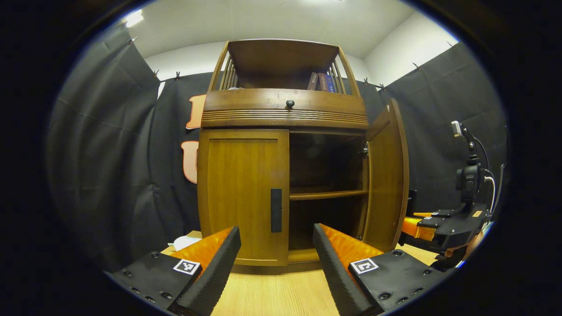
Say the depth of the surface at <213, 265>. Tell me briefly.
=> Maybe 7.3 cm.
More than 180 cm between the camera and the surface at <172, 115>? True or false?
=> false
How far off is the surface at <215, 71> from the surface at <172, 115>? Tell me briefly.
=> Close to 70.5 cm.
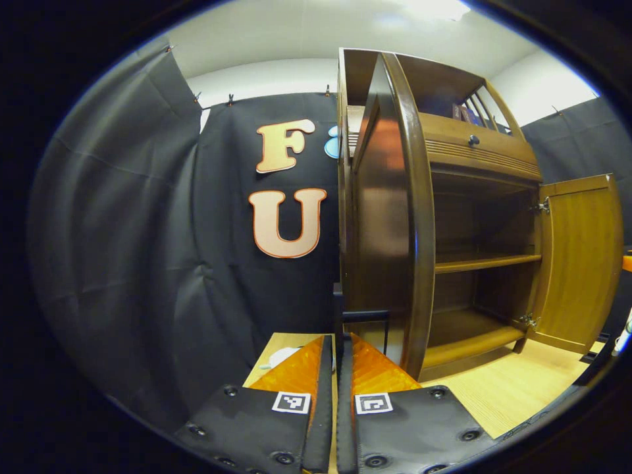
Say the depth of the surface at <362, 385>. Tell me briefly.
=> Maybe 6.9 cm.
More than 40 cm between the camera and the surface at <191, 359>? True or false?
=> true
How far off is the surface at <202, 353> from the surface at <362, 385>? Tell me briefly.
=> Close to 92.7 cm.
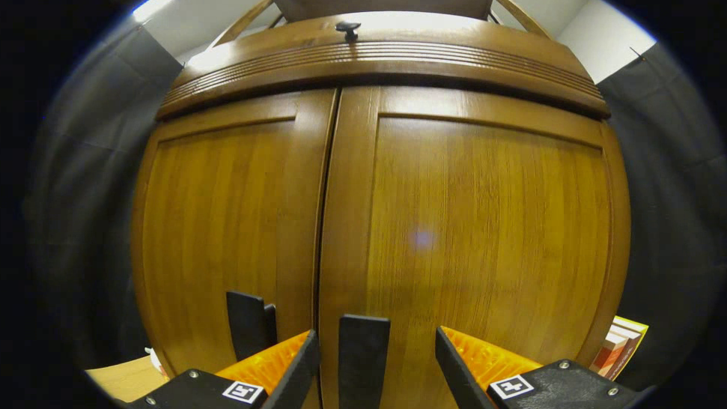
Say the depth of the surface at <513, 357>. Tell me briefly.
=> Maybe 7.8 cm.
More than 11 cm between the camera and the surface at <207, 319>? True or false?
=> true
How far off is the surface at <207, 319> from the surface at <513, 357>? Tell me briefly.
=> Close to 26.3 cm.
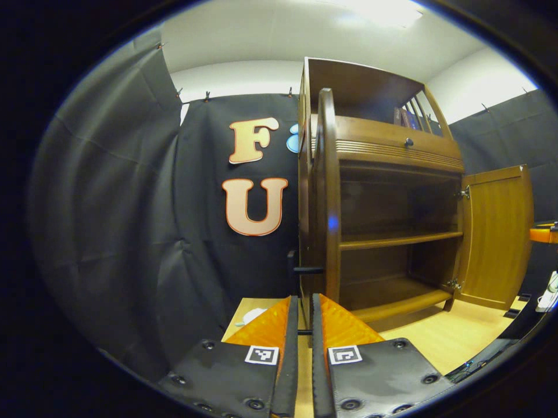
Say the depth of the surface at <319, 321>. Tell me briefly.
=> Maybe 8.8 cm.
More than 200 cm between the camera and the surface at <199, 115>? True or false?
=> false
How far off is the surface at <319, 321> from the surface at <211, 96>? Tell me briefly.
=> Close to 149.6 cm.
